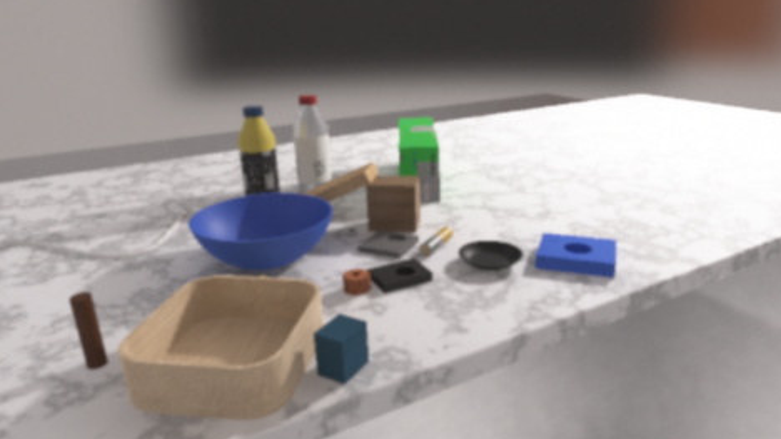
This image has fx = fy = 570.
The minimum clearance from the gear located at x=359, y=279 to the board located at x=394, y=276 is 0.7 cm.
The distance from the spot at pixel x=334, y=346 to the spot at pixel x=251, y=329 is 12.9 cm.
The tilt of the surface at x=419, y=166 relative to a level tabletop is 90°.
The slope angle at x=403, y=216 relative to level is 90°.
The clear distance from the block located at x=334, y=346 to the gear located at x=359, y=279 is 10.8 cm.
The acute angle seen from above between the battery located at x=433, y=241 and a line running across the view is 60°.
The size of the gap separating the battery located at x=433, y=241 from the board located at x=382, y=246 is 1.8 cm.
